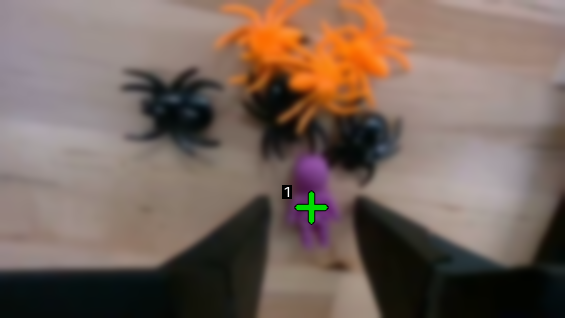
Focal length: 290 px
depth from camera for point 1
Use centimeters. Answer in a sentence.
Point 1 sits about 9.8 centimetres away.
